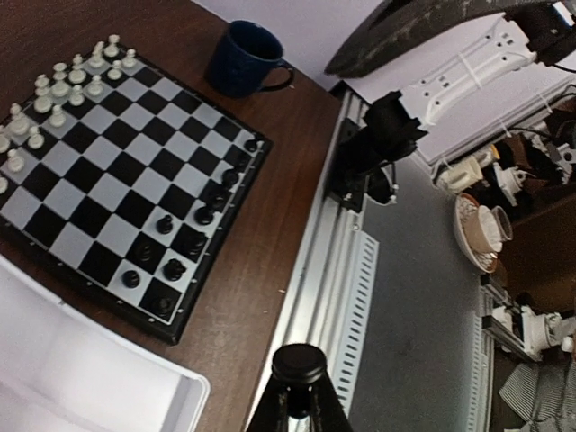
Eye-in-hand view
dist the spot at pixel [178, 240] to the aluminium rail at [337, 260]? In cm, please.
21
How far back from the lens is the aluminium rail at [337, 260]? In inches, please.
16
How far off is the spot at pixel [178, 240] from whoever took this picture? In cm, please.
28
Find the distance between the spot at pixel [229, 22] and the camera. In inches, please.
19
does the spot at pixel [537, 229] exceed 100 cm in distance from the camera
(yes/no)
Yes.
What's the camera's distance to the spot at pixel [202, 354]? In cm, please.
26
